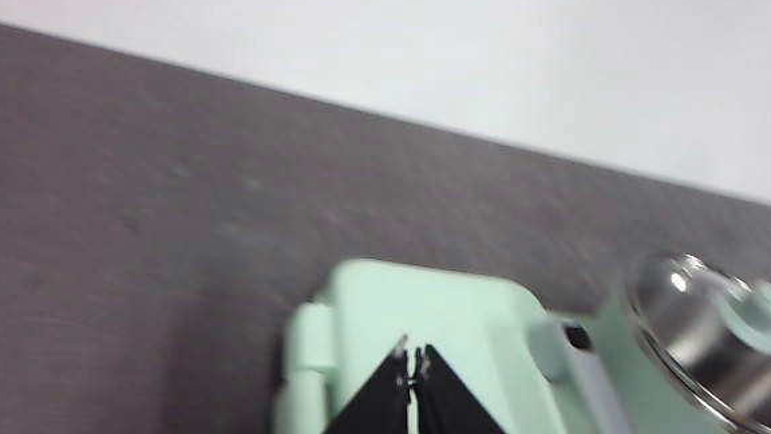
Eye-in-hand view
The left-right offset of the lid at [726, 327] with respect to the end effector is 20 centimeters to the right.
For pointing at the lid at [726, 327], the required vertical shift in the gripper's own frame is down.
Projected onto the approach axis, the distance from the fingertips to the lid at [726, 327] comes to 24 centimeters.
